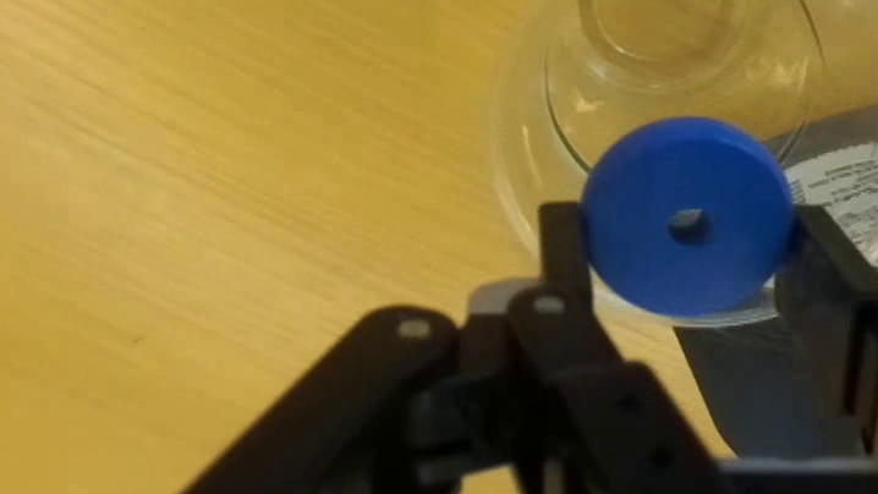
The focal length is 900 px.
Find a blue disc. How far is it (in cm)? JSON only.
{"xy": [690, 212], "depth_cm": 16.5}
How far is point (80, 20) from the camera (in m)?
0.293
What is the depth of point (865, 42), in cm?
27.7
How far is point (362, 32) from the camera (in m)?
0.292
